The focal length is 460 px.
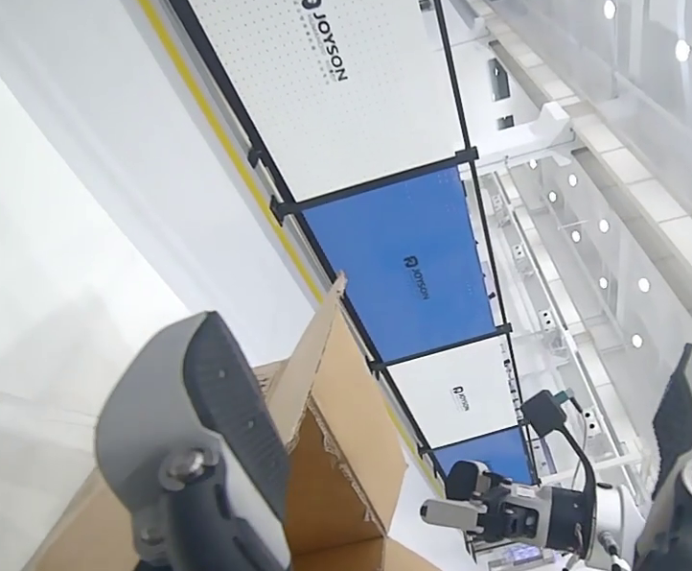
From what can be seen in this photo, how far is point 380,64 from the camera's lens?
2.26 meters

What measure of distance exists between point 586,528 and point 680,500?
353 mm

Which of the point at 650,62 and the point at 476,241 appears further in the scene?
the point at 650,62

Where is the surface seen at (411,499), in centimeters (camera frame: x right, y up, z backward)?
(51.9, -178.7, -366.9)

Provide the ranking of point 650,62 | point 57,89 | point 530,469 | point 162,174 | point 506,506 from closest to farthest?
1. point 506,506
2. point 57,89
3. point 162,174
4. point 530,469
5. point 650,62

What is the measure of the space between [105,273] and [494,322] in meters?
3.08

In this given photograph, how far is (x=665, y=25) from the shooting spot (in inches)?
204.94

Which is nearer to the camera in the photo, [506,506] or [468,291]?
[506,506]

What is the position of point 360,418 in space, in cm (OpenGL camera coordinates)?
(1.7, -17.0, -58.4)

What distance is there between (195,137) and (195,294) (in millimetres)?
744

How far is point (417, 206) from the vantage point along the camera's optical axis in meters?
2.72

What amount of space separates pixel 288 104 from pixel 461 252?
51.16 inches

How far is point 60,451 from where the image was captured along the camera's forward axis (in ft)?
1.37

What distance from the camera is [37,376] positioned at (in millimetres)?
423

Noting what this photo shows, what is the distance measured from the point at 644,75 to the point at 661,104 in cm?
47.5

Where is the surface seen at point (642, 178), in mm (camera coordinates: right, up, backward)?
(4247, 1607, -6034)

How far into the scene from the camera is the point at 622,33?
5972 mm

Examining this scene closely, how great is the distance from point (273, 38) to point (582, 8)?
22.152 ft

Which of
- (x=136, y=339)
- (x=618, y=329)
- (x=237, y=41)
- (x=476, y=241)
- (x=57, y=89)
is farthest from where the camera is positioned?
(x=618, y=329)

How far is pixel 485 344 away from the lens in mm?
3435

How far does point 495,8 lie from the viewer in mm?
8420

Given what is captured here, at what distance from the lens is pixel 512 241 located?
750.6 centimetres

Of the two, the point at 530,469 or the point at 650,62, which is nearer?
the point at 530,469
